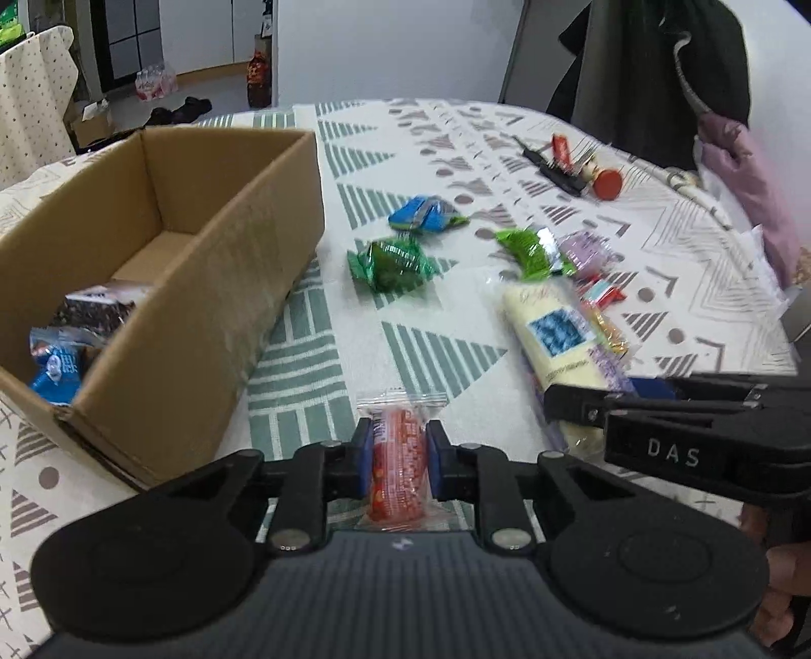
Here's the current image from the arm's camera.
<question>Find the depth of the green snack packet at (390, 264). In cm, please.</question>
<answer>about 23.0 centimetres</answer>
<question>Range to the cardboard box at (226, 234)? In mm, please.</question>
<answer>about 135 millimetres</answer>
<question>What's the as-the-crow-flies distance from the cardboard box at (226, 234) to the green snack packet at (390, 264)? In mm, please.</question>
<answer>about 114 millimetres</answer>
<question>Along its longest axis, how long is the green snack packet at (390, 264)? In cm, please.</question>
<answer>about 5.0 centimetres</answer>
